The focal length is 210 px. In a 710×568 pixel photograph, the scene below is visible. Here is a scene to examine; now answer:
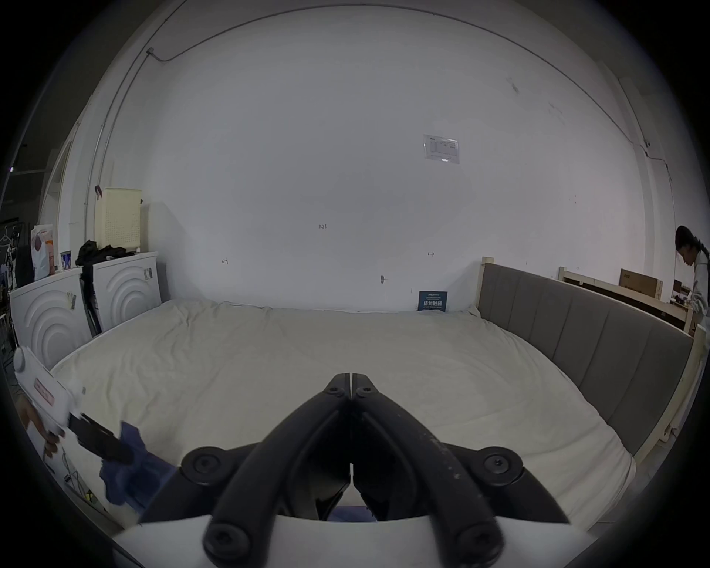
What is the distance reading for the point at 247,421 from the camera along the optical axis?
1.205ft

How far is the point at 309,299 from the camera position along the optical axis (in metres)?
1.197

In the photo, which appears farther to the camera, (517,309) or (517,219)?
(517,219)

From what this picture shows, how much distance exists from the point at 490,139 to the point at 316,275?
4.725 ft

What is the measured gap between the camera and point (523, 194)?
103.1cm

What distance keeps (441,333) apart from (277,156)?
128.2 centimetres

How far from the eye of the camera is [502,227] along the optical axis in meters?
1.089

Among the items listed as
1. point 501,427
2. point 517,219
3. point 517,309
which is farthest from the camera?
point 517,219

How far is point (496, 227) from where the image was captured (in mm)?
1092

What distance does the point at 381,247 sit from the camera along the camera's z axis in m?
1.137

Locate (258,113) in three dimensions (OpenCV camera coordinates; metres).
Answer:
(-0.615, -1.088, 0.950)

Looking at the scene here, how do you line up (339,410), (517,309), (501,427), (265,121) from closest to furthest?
(339,410) < (501,427) < (517,309) < (265,121)

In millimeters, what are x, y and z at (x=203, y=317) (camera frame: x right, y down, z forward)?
(-776, 167, 884)

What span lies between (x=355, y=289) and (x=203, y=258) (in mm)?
1035

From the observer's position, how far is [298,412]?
72 millimetres

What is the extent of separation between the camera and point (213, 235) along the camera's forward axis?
1.130 meters

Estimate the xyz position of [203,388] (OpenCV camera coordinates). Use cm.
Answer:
(-41.8, 28.4, 43.2)

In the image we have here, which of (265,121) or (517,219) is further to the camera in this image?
(517,219)

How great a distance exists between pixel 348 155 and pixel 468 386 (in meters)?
1.196

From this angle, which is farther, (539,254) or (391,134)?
(539,254)

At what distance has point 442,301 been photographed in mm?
1190

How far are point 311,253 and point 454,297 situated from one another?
0.886m

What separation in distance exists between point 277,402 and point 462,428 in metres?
0.440
